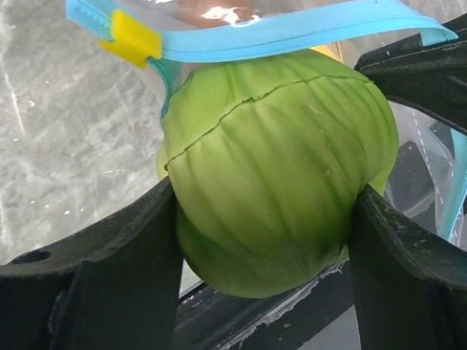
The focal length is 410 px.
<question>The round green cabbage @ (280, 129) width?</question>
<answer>approx. 7.0 cm</answer>
